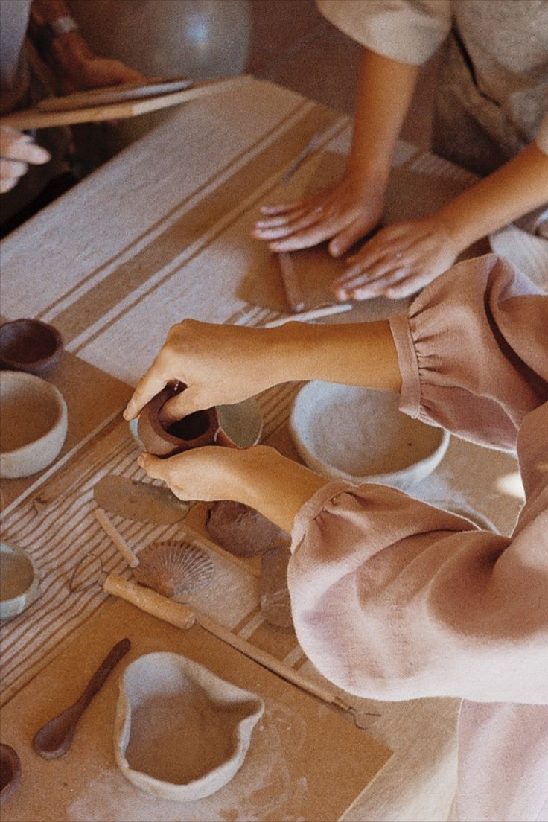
Can I get the width of the unfired clay pot located at 182,727? Tell me briefly.
About 0.12 m, judging by the image.
Need the ceramic dish located at 363,435's length. Answer in a sentence.
I'd guess 0.14 m.
Please work out how wide the small dark clay cup located at 179,429 is. Tell me briefly.
Something like 0.08 m.
